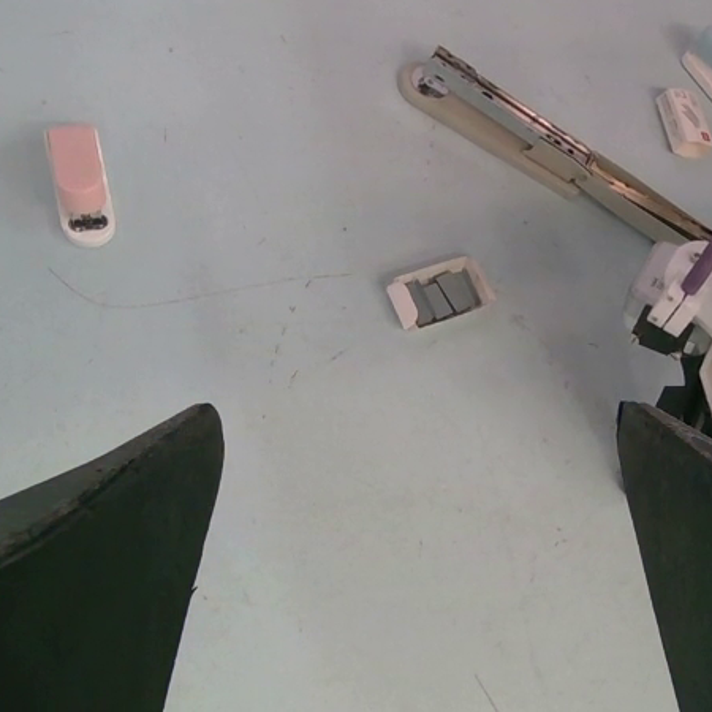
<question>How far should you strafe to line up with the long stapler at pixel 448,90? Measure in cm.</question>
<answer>Right 1.8cm.</answer>
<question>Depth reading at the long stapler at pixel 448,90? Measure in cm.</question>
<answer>47.4cm.</answer>
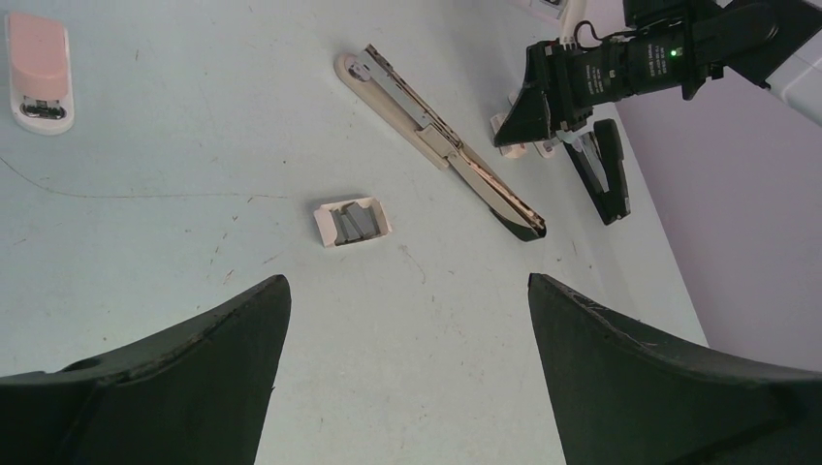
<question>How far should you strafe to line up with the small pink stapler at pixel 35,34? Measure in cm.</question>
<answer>Left 20.4cm.</answer>
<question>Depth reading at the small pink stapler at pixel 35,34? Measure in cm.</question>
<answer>22.6cm.</answer>
